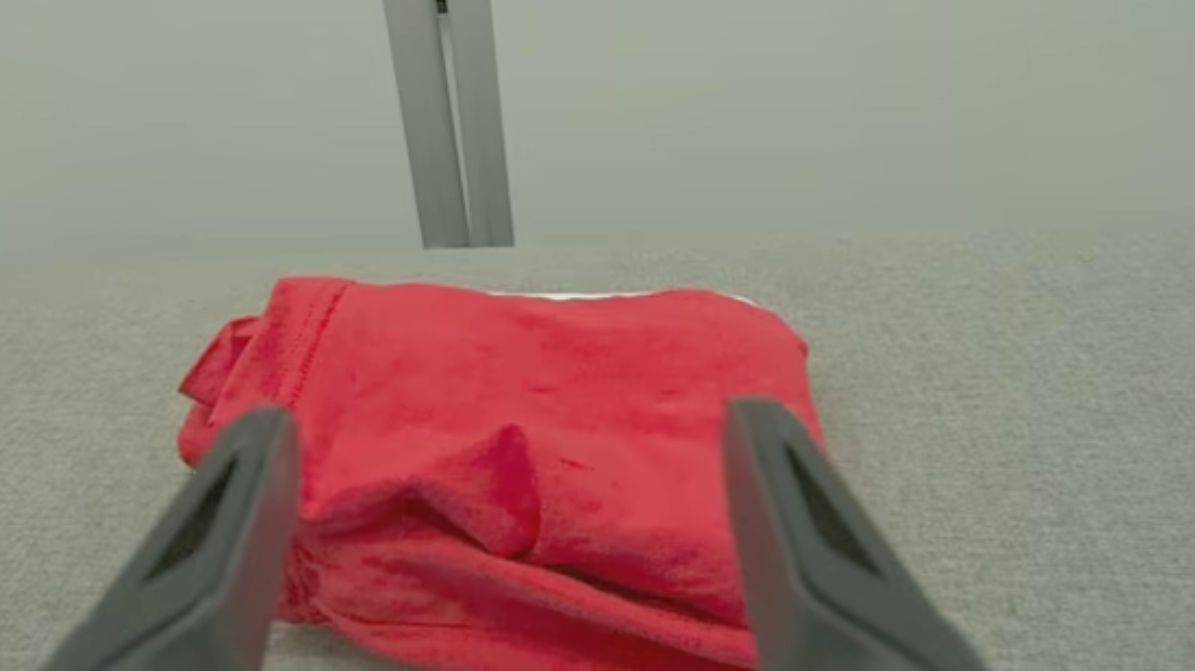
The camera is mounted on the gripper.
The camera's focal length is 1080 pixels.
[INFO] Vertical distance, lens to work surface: 20.7 cm
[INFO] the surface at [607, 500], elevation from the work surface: 4.9 cm
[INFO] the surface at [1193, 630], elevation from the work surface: 0.0 cm
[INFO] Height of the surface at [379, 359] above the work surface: 5.8 cm
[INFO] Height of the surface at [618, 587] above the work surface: 2.7 cm
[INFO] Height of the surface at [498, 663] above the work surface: 1.6 cm
